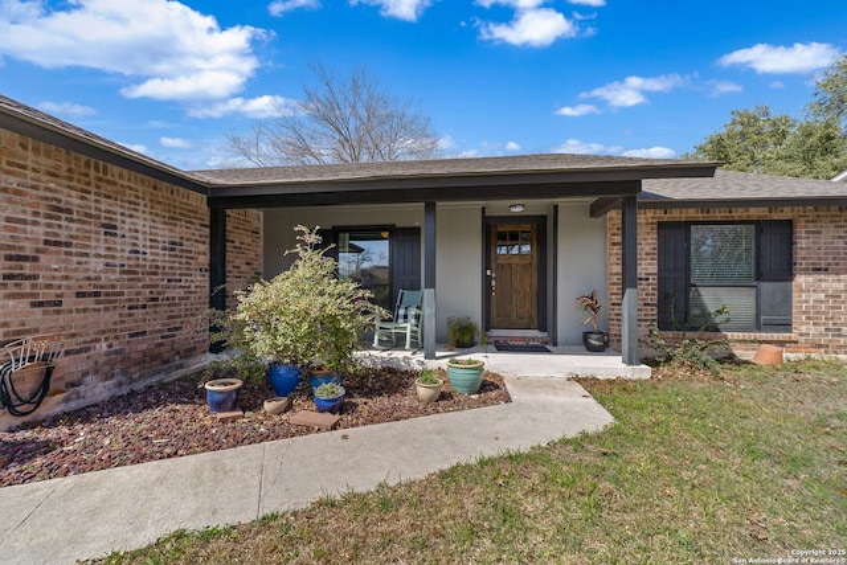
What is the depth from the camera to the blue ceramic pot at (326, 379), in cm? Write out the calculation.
Opposite edges: (309, 385), (341, 374)
Real size across the view ≈ 36.1 cm
Size in the image = √((341 − 309)² + (385 − 374)²) = 34 px
Focal length ≈ 370 px
Depth = focal length × real size / size in the image = 370 × 36.1 / 34 = 392.9 cm
